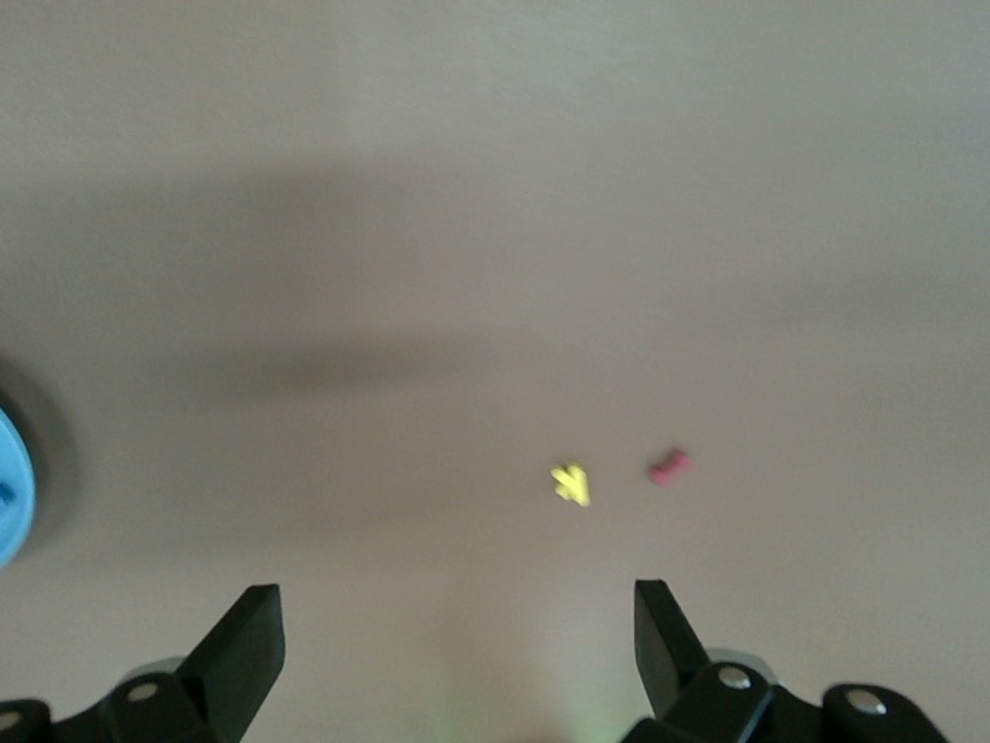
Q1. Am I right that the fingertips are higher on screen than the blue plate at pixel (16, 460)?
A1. no

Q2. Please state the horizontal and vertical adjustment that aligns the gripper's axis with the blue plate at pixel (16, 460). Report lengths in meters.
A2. 0.316 left, 0.027 down

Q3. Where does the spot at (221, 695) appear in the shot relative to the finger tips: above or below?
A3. below

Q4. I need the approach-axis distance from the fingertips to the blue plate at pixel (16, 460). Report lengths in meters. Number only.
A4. 0.243

